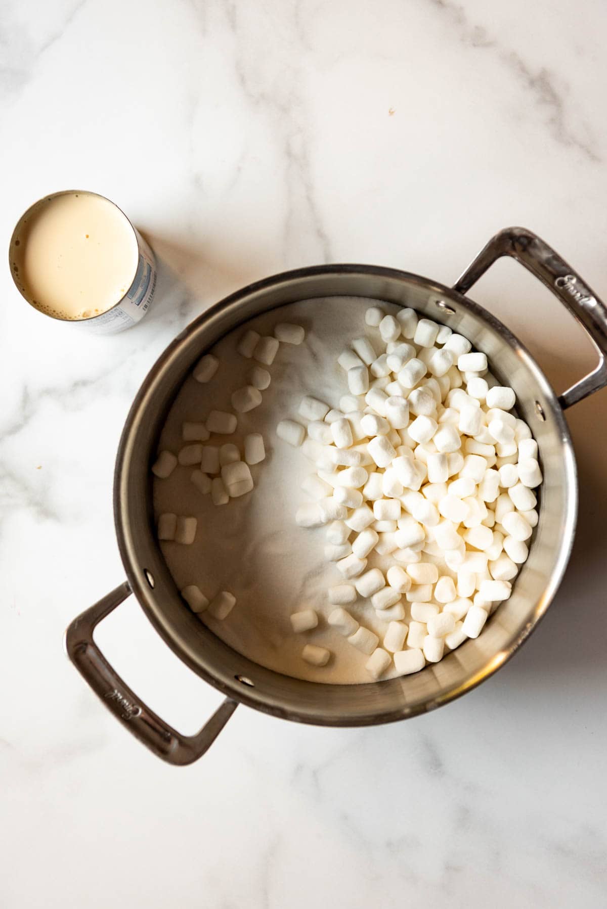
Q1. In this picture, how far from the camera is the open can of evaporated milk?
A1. ~63.5 cm

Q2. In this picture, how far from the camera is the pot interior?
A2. ~63.5 cm

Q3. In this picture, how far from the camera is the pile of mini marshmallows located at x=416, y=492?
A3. ~64.9 cm

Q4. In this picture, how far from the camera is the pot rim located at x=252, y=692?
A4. ~58.9 cm

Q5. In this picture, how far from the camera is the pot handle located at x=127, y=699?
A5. ~57.5 cm

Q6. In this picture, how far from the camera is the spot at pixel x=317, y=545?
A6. ~65.8 cm

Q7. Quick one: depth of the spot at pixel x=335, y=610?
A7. ~64.6 cm

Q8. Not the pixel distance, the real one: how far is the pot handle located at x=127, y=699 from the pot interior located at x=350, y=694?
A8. ~14.2 cm

